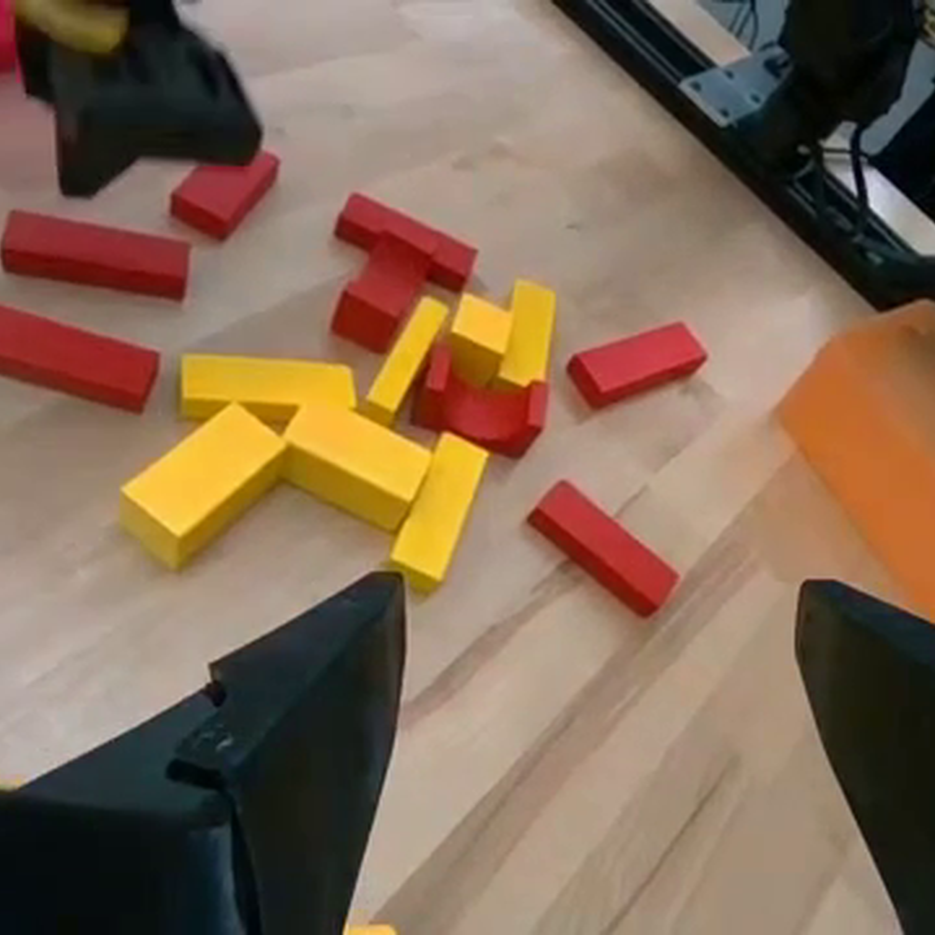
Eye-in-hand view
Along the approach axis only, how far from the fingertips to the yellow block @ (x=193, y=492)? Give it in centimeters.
approximately 20.2 cm
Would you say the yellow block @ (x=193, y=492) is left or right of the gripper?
left
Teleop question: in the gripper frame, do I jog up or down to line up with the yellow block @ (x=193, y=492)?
down
